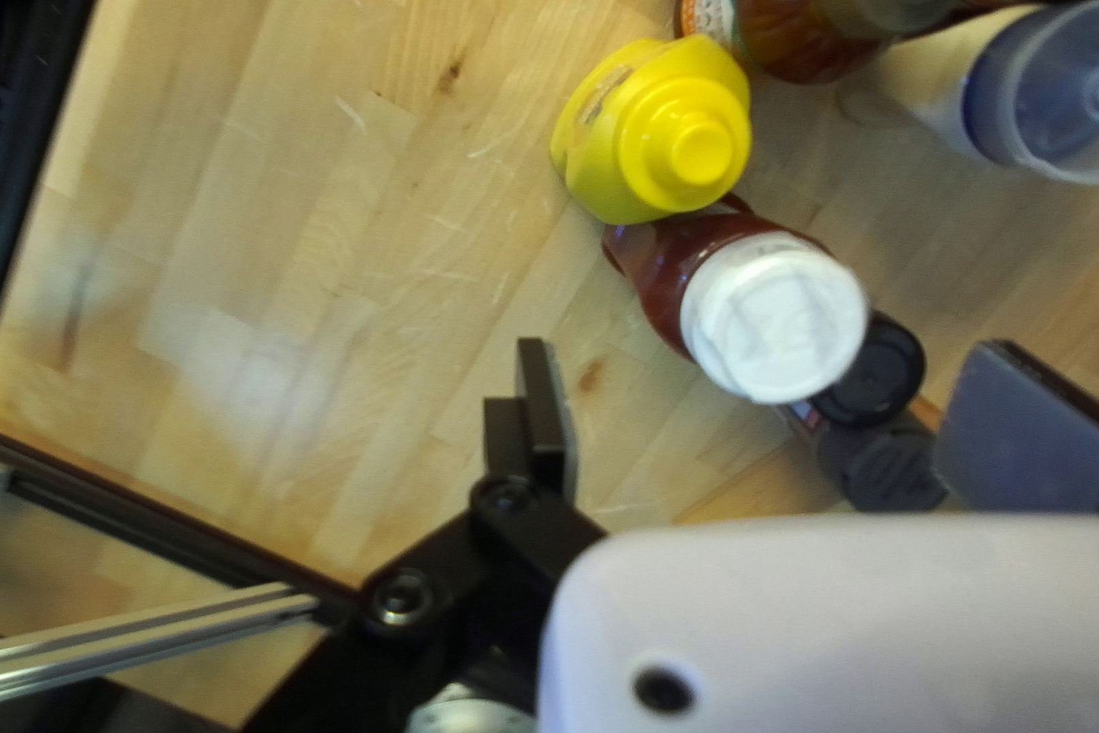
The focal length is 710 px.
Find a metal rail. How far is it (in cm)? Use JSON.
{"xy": [72, 651], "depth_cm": 33.3}
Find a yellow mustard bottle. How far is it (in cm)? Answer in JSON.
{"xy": [650, 128], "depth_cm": 21.5}
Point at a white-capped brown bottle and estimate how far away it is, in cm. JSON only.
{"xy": [773, 320], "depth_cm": 22.4}
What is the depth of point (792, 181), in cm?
35.3
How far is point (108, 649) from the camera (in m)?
0.342
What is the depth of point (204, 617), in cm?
38.2
